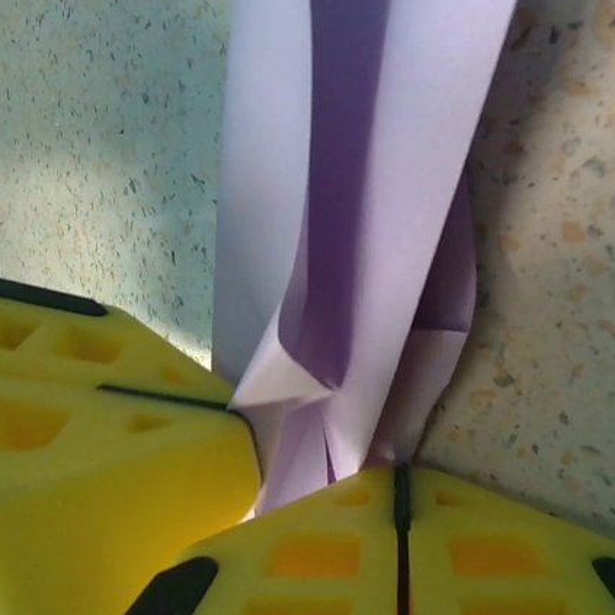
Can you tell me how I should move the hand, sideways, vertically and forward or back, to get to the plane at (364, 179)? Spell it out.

one centimetre left, five centimetres up, two centimetres forward

